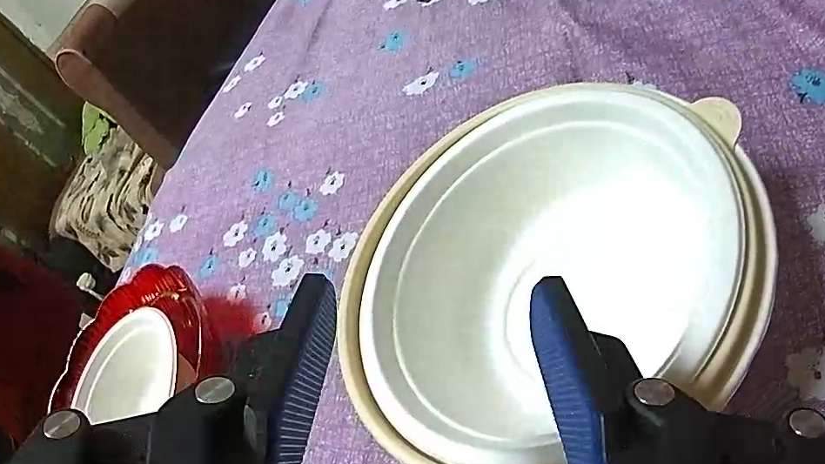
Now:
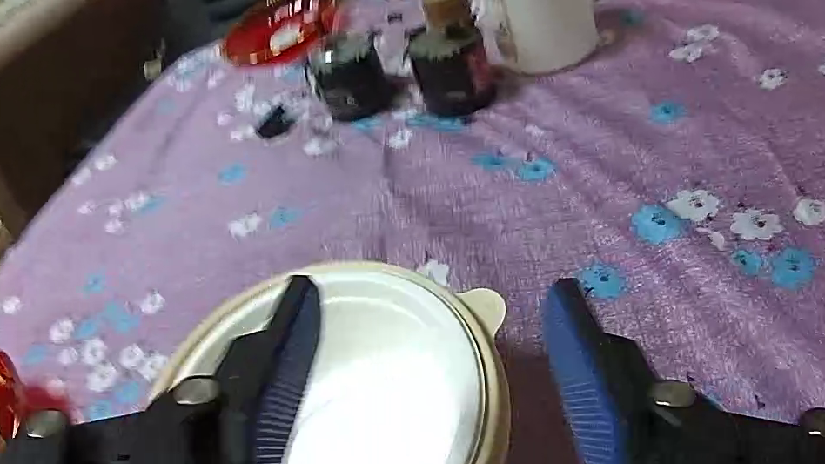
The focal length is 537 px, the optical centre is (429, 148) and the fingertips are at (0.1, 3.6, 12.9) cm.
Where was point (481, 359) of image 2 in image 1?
[729, 162]
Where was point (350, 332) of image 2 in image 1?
[562, 164]
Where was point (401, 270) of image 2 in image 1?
[615, 85]
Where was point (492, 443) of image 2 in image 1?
[760, 250]
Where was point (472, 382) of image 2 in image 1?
[725, 187]
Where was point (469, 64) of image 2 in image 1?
out of view
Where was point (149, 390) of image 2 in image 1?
[343, 271]
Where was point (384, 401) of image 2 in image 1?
[624, 229]
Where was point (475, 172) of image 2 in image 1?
out of view
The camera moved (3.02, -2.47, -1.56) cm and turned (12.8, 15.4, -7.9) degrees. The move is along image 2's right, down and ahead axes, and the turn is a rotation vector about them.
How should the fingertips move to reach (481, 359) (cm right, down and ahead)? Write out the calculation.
In image 1: (729, 162)
Lens distortion: too large to triangulate
Estimated depth: about 16.6 cm
Right of the camera: about 1.7 cm
Down from the camera: about 6.9 cm
Offset = (right, down, depth) - fingertips = (1.7, 6.9, 16.6) - (0.1, 3.6, 12.9) = (1.6, 3.3, 3.7) cm
Between the fingers? no
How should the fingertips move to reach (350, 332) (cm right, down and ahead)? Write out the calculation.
In image 1: (562, 164)
Lens distortion: too large to triangulate
Estimated depth: about 21.0 cm
Right of the camera: about -3.3 cm
Down from the camera: about 7.6 cm
Offset = (right, down, depth) - fingertips = (-3.3, 7.6, 21.0) - (0.1, 3.6, 12.9) = (-3.4, 4.0, 8.1) cm
Between the fingers? no
